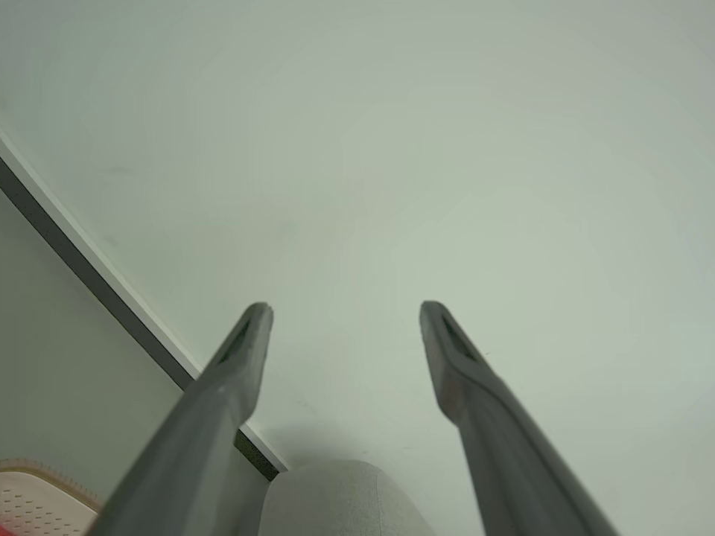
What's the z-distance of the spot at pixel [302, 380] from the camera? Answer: The camera is 0.757 metres from the spot at pixel [302, 380].
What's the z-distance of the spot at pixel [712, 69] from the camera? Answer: The camera is 0.539 metres from the spot at pixel [712, 69].
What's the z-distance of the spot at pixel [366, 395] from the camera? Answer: The camera is 0.780 metres from the spot at pixel [366, 395].
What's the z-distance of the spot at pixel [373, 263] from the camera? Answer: The camera is 0.653 metres from the spot at pixel [373, 263].
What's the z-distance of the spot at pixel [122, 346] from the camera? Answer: The camera is 0.658 metres from the spot at pixel [122, 346].
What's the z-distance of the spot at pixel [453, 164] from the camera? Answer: The camera is 0.589 metres from the spot at pixel [453, 164].
